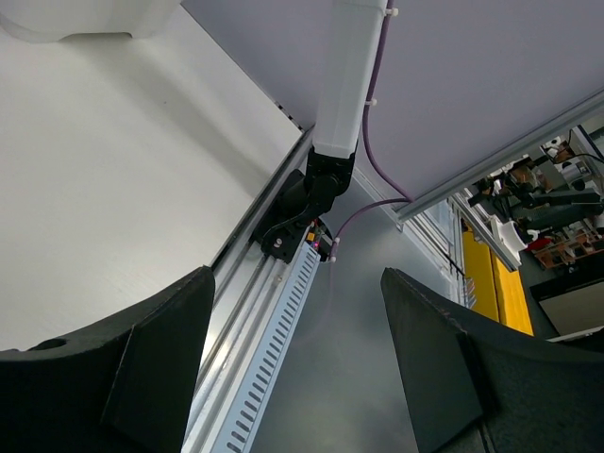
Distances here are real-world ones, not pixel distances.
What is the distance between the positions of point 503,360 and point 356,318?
0.550 m

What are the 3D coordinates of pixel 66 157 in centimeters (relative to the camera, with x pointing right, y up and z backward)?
(-25.1, 7.7, -38.5)

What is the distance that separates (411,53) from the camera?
690 millimetres

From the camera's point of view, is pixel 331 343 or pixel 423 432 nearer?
pixel 423 432

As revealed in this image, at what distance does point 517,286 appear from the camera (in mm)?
2977

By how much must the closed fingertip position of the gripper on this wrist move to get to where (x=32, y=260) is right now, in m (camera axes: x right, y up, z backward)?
(-0.236, -0.008, -0.170)

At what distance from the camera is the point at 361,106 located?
433mm

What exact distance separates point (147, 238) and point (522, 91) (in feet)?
2.280

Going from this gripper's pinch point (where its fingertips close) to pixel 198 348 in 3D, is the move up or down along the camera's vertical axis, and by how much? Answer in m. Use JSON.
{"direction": "down", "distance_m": 0.022}

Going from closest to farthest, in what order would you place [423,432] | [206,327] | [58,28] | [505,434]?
1. [505,434]
2. [423,432]
3. [206,327]
4. [58,28]

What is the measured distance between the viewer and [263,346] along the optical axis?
0.444 metres

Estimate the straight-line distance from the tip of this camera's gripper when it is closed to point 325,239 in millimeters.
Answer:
491

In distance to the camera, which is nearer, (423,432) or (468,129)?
(423,432)

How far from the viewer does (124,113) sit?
1.523 feet

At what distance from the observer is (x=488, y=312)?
8.355 feet

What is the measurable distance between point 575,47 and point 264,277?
0.648 metres

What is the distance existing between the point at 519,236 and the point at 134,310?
1.492 m

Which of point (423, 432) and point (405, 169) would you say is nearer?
point (423, 432)

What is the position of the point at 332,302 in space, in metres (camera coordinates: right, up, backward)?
(0.045, -0.113, -0.574)

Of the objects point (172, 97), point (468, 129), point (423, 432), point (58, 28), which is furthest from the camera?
point (468, 129)

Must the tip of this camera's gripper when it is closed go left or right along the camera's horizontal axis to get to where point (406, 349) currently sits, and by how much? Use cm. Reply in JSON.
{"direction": "right", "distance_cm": 3.5}

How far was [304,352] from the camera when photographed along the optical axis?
485 mm

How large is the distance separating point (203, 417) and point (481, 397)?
0.350 metres

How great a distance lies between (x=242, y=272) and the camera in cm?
47.6

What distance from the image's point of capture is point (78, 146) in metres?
0.399

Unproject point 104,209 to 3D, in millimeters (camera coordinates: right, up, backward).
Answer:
(-211, 21, -386)

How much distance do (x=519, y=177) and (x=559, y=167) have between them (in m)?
0.389
